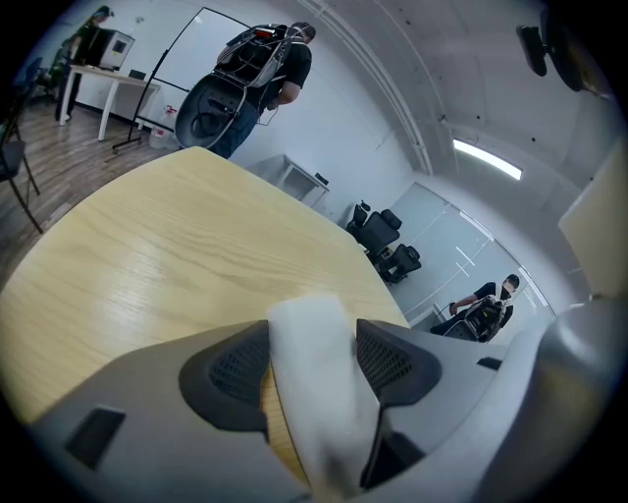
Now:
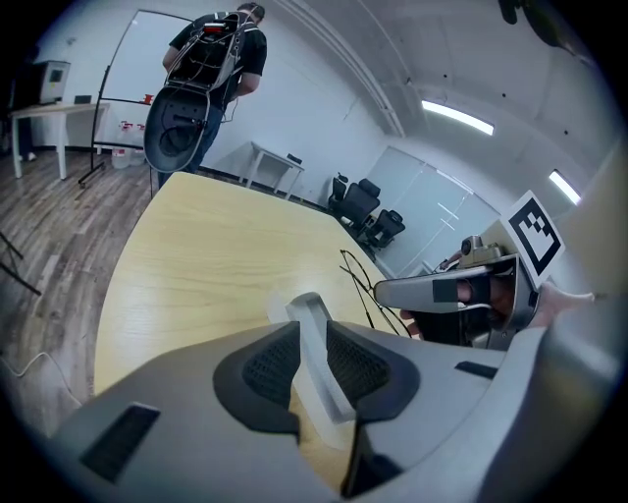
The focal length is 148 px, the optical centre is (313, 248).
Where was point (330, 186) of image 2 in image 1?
[351, 211]
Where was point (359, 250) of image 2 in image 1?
[376, 275]
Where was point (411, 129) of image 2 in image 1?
[440, 168]
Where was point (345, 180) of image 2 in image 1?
[367, 208]
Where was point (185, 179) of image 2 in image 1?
[201, 152]
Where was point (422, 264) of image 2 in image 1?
[433, 306]
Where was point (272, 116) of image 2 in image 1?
[308, 134]
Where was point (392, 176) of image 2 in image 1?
[415, 212]
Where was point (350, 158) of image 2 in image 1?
[376, 188]
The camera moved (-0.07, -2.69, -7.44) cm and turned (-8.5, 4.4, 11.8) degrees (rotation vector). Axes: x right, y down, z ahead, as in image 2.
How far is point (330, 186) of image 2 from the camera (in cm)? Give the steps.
In image 1: (351, 211)
Lens distortion: small
Without the rotation = (351, 211) rotated by (8.5, -4.4, -11.8) degrees = (330, 181)
Shift in y = 181 - 186 = -5 px, too small to triangulate
Depth by eye ≈ 365.4 cm
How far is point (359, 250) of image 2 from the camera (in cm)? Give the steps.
In image 1: (376, 275)
Lens distortion: small
Without the rotation = (376, 275) rotated by (8.5, -4.4, -11.8) degrees = (364, 241)
Shift in y = 241 - 250 = -9 px, too small to triangulate
Depth by eye ≈ 55.5 cm
